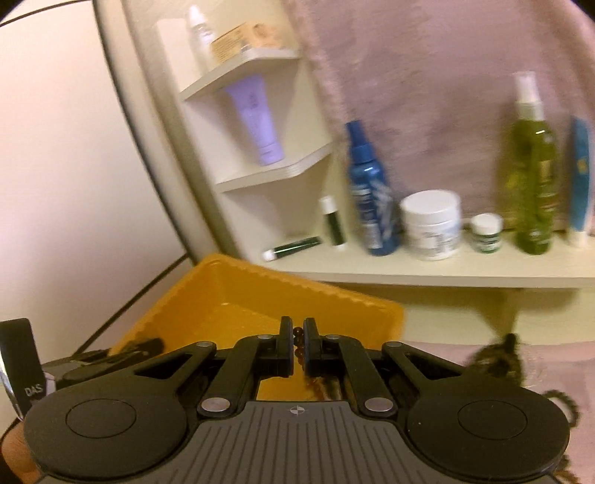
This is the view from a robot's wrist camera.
Operator: Depth to pixel <219, 217>, please. Report lengths in cm. Use a full sentence.
Robot: Judging by eye, pixel <219, 217> is 50.9 cm from the camera.
Operator: How far from the camera would you say pixel <63, 300> is, in cm? Use a full sentence.
Robot: Pixel <63, 300> lies at roughly 33.2 cm from the camera.
Operator: is pixel <420, 103> closer than 13 cm to the camera
Robot: no
